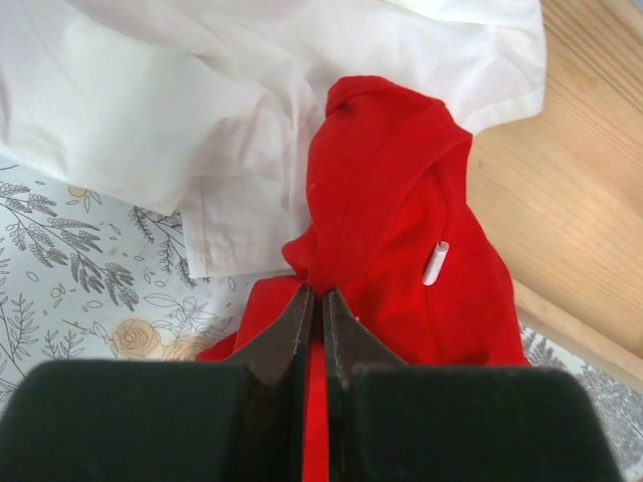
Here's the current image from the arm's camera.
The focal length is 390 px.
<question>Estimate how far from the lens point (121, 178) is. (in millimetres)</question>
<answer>Roughly 215 millimetres from the viewpoint.</answer>
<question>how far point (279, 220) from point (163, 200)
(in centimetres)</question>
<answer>Straight line: 7.7 centimetres.</answer>
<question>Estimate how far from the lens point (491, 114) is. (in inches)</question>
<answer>Somewhere near 11.8 inches.</answer>
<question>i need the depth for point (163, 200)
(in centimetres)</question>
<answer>About 22.9 centimetres from the camera.</answer>
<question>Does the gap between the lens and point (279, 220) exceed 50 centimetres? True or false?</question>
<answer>false</answer>
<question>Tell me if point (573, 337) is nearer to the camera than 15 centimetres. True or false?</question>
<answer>false</answer>
